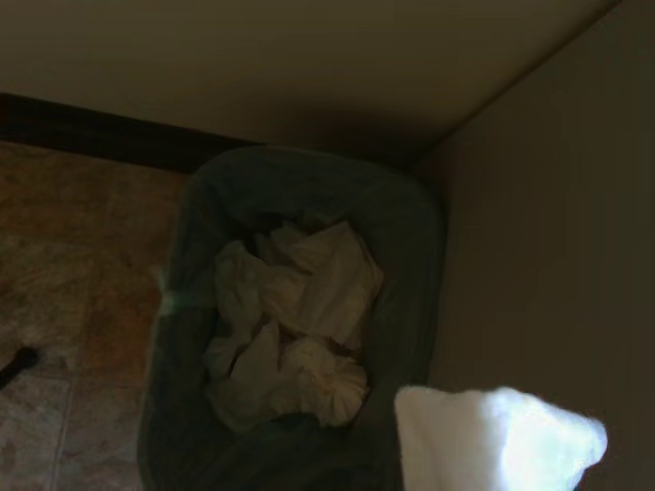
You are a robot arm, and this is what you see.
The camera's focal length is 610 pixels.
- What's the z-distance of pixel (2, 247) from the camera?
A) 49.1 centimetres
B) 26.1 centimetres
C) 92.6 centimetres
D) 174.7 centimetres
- C) 92.6 centimetres
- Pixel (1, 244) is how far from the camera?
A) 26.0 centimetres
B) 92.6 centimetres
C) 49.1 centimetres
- B) 92.6 centimetres
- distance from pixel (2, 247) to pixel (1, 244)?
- 0.3 centimetres.
